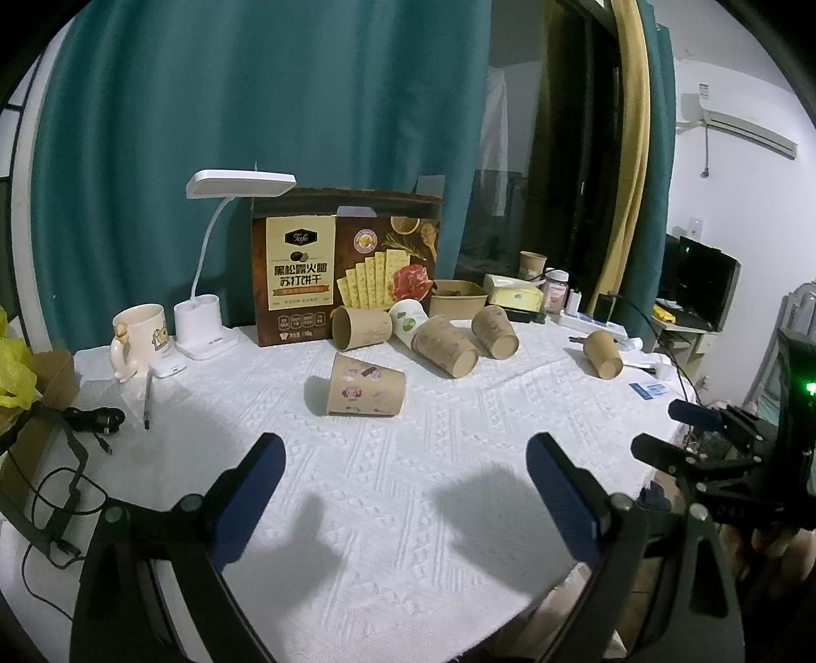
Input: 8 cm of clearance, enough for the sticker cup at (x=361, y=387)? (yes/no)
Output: Yes
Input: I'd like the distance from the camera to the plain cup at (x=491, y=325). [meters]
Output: 0.538 m
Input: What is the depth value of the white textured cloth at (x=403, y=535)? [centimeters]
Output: 23.6 cm
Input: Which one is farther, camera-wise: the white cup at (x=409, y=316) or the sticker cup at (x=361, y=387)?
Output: The white cup
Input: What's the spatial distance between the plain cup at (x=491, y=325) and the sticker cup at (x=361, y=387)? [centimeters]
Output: 29.3 cm
